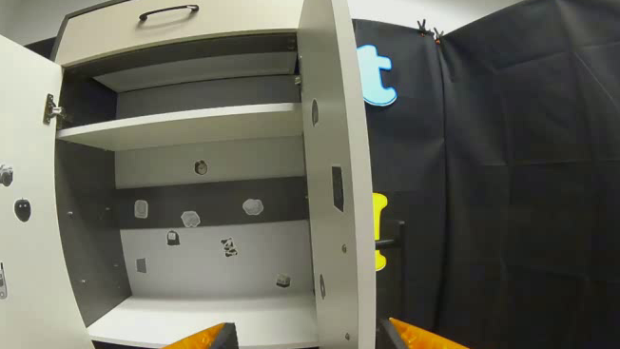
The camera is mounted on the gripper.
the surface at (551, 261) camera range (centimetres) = 39.0
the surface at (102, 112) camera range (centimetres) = 34.7
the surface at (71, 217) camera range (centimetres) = 26.4
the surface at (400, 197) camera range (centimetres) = 61.1
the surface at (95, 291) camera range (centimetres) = 28.0
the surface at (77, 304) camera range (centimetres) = 23.3
